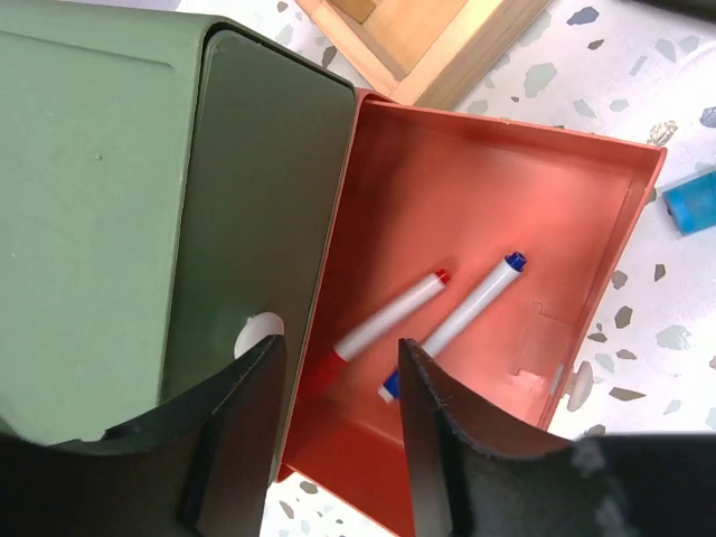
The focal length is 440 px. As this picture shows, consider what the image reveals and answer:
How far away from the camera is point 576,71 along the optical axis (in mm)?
254

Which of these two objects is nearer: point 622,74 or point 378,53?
point 622,74

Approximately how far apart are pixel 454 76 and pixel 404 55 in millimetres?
60

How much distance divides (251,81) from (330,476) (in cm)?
18.7

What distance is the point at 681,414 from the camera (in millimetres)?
248

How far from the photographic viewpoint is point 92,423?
15.5cm

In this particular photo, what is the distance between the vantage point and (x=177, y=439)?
0.06 m

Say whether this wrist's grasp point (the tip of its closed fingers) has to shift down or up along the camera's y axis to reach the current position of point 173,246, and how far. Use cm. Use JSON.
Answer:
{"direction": "up", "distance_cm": 3.1}

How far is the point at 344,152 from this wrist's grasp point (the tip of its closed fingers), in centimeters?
7.2

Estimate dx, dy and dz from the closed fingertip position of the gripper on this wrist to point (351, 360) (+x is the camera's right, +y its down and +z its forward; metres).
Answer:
(0.000, 0.029, 0.113)

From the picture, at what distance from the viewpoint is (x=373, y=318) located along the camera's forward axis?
241 mm

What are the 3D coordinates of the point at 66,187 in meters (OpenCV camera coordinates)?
(-0.098, -0.028, 0.142)

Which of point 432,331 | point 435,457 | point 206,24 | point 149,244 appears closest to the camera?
point 435,457

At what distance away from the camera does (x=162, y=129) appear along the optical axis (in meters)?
0.11

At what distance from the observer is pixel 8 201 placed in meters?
0.16

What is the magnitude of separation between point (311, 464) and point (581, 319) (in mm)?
150

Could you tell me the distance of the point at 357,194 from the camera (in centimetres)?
24.5

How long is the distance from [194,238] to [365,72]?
19.2 centimetres

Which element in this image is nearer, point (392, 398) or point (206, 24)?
point (206, 24)

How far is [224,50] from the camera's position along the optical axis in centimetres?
10.7

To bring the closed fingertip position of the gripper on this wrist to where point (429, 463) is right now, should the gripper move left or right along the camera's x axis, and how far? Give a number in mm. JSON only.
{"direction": "right", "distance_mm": 21}

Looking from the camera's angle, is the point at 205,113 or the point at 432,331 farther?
the point at 432,331

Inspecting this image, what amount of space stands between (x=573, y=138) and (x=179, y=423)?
0.15m

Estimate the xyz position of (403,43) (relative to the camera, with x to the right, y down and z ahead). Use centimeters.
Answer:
(2.7, -15.9, 30.1)

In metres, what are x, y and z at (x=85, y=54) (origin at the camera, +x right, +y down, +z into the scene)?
(-0.082, -0.064, 0.127)

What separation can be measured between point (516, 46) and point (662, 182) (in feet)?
0.39

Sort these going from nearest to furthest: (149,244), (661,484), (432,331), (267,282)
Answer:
(661,484)
(149,244)
(267,282)
(432,331)
